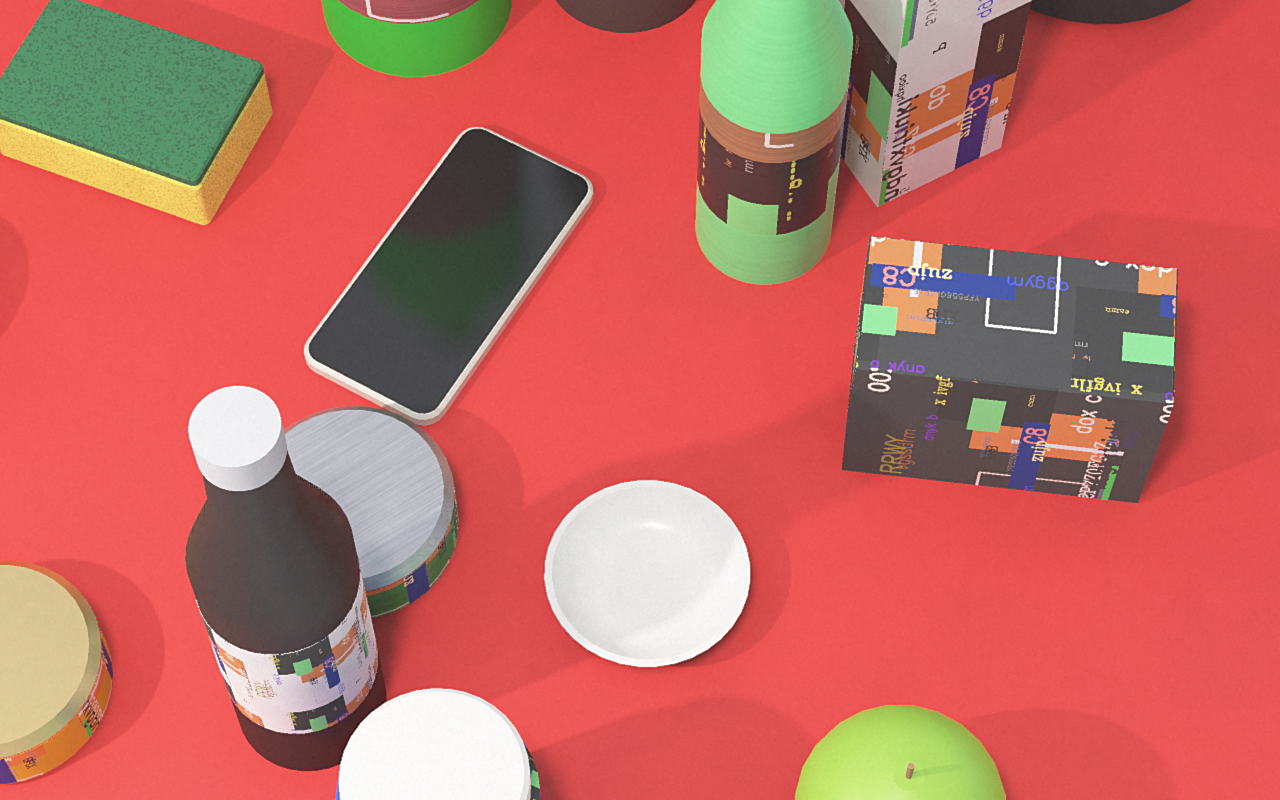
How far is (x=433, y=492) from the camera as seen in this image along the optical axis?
3.523 feet

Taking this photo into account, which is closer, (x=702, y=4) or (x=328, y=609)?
(x=328, y=609)

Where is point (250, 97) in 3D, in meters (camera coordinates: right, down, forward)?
(-0.171, -0.133, 1.173)

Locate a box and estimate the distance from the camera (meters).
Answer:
[1011,369], 1.041 meters

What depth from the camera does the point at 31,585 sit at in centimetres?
105.4

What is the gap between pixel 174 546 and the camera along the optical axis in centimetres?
110.1

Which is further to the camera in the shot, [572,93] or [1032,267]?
[572,93]

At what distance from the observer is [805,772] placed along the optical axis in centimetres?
100.1

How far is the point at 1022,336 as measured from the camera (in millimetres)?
1049

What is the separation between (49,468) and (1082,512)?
432mm

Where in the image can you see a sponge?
[132, 108]

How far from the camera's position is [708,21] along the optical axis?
3.450ft

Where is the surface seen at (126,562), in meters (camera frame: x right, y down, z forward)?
(-0.211, 0.067, 1.097)

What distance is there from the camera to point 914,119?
3.718 feet

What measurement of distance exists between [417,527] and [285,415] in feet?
0.327

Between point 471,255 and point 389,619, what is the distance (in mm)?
172

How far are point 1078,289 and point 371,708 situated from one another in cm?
32.4

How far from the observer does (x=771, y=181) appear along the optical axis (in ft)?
3.581

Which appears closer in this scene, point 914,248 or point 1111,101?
point 914,248
